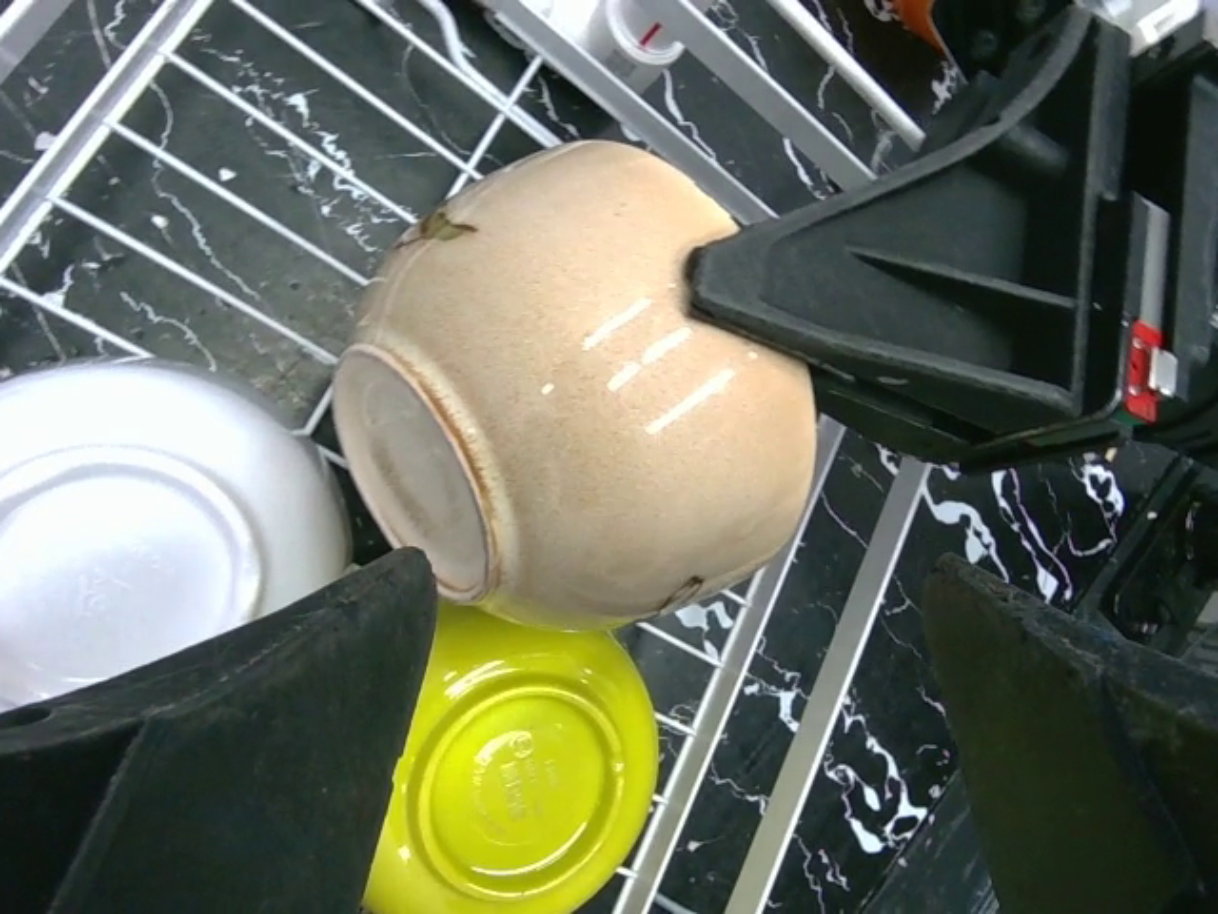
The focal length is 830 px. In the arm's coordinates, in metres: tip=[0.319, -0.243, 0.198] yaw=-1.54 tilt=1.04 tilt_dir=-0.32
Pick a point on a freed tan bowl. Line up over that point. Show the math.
Freed tan bowl: pixel (577, 433)
Spot straight below the gripper: (656, 561)
Offset right in the picture ~ -0.017 m
Offset up in the picture ~ 0.024 m
Picture right, in the arm's axes = (cos(yaw), sin(yaw)) = (cos(-1.54), sin(-1.54)) = (0.031, -1.000)
Picture up, in the arm's axes = (-sin(yaw), cos(yaw)) = (1.000, 0.031)
Move = offset right * picture right + offset up * picture up = -0.017 * (0.031, -1.000) + 0.024 * (1.000, 0.031) = (0.023, 0.018) m
Target = tip + move = (0.319, -0.243) + (0.023, 0.018) = (0.342, -0.225) m
Length of the move = sqrt(0.023**2 + 0.018**2) = 0.029 m
Lined up to begin with (within 0.02 m)? 0.029 >= 0.02, so no
